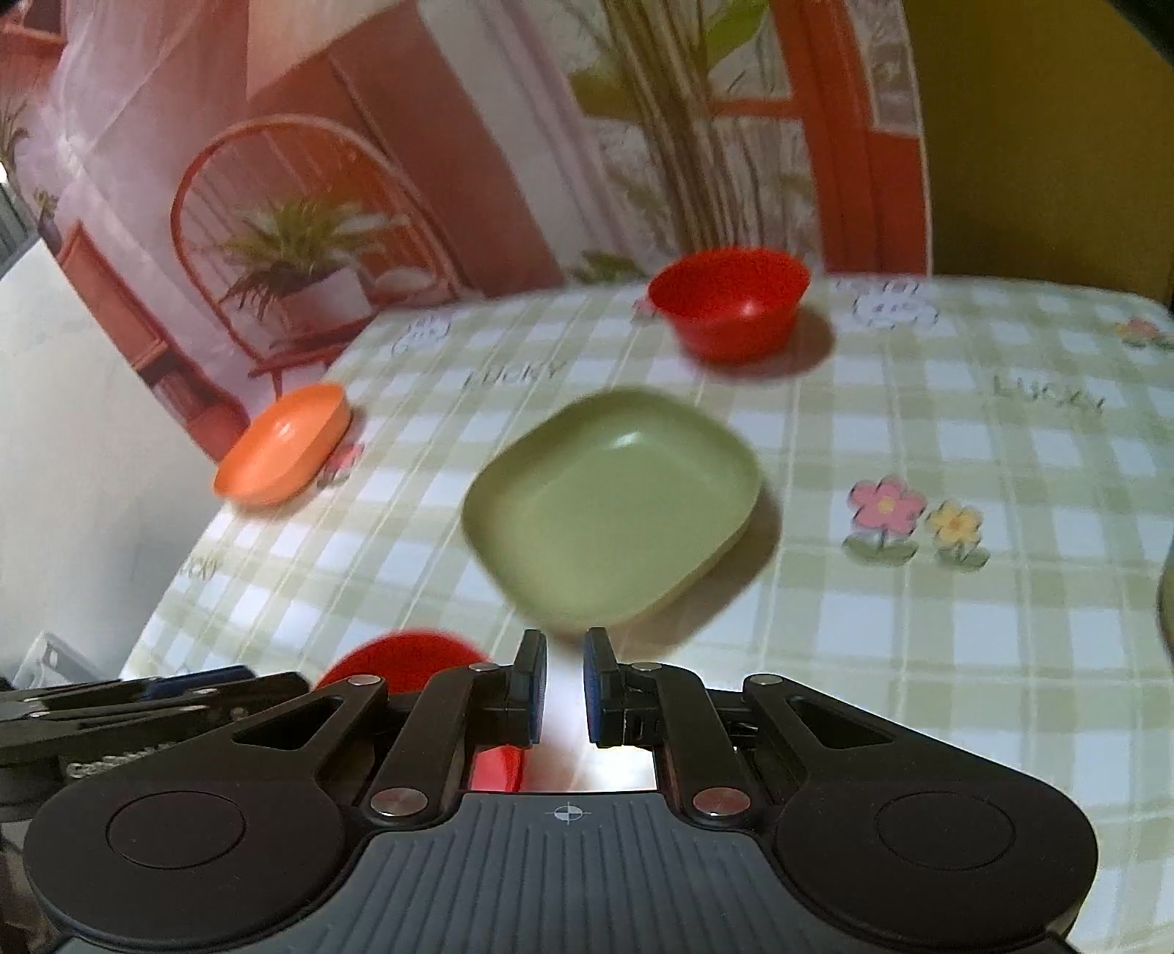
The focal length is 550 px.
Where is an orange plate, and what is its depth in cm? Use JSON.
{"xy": [287, 445], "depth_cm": 50.9}
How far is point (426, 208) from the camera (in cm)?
53.3
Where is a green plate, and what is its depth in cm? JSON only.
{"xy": [621, 498], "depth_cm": 31.5}
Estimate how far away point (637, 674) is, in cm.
9.6
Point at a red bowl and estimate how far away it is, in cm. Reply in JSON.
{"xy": [731, 303], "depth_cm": 39.7}
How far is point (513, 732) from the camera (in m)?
0.091
